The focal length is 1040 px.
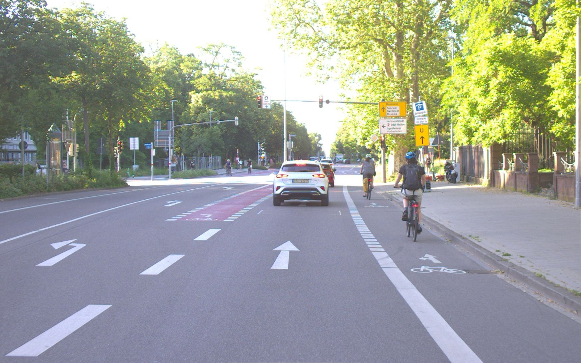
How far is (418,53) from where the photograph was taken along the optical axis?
6819 centimetres

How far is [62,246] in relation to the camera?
59.5 feet

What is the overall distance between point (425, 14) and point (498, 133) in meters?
26.2

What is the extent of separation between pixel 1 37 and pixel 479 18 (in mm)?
26962

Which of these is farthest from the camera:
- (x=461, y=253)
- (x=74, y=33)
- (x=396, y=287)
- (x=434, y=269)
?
(x=74, y=33)

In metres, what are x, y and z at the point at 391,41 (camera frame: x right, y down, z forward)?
(7.33, -9.61, 73.75)

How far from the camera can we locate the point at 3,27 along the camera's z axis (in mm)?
42730

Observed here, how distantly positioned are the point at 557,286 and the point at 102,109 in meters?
53.4

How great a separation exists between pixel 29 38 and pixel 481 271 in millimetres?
30522

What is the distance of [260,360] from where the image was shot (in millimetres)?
8098

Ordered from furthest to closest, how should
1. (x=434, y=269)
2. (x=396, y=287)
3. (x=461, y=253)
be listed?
(x=461, y=253) > (x=434, y=269) > (x=396, y=287)

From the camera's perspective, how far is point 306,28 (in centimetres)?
6959

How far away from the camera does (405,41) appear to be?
73001 millimetres

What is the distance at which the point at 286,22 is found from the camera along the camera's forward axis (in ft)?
226

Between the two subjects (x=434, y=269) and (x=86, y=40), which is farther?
(x=86, y=40)

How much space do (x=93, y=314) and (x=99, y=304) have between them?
2.47 ft

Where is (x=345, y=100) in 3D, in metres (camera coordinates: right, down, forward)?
(3.85, -5.18, 69.79)

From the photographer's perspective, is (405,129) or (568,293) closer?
(568,293)

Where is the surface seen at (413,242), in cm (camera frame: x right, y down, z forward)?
(241, 123, 2000)

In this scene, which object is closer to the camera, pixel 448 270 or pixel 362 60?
pixel 448 270

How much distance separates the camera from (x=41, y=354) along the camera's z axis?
8.23 metres

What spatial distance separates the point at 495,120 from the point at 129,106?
24312 mm

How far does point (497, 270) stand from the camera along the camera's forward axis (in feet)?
50.8
